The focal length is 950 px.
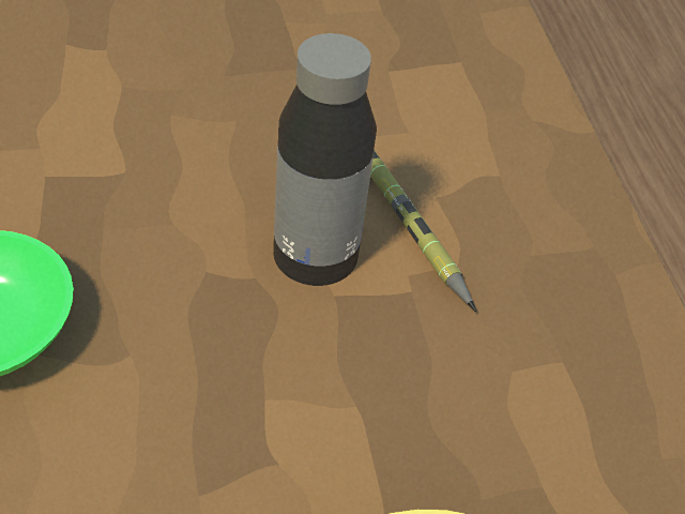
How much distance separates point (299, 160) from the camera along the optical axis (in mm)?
404

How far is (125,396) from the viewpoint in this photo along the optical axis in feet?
1.352

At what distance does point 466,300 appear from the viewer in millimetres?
456

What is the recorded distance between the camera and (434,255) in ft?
1.542

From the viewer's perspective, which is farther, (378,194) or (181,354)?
(378,194)

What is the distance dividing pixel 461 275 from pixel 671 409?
0.115 meters

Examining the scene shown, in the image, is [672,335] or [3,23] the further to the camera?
[3,23]

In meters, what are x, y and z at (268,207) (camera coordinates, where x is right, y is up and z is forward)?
(-0.039, 0.026, 0.494)

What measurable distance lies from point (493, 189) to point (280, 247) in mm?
133

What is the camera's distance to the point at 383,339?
444 millimetres

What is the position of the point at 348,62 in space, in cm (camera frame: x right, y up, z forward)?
(0.2, 7.8, 38.2)

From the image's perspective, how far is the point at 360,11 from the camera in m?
0.616

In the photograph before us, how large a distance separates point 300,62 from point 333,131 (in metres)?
0.032

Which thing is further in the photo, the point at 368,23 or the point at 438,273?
the point at 368,23

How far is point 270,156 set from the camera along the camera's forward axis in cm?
51.9

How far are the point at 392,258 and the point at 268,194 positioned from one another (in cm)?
7.6

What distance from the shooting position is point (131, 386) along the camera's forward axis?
416mm
